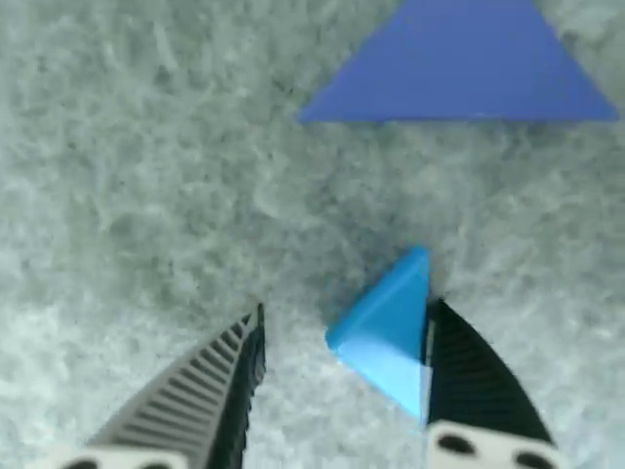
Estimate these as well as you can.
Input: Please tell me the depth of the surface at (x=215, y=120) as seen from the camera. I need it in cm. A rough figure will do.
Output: 9
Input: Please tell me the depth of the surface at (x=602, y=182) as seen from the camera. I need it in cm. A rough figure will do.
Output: 11
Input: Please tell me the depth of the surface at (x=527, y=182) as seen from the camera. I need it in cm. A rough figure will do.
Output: 10
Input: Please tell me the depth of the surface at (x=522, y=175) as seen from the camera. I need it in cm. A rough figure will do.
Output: 10
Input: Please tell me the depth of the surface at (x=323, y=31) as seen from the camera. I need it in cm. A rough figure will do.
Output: 9
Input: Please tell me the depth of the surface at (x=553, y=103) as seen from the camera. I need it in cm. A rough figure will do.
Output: 9
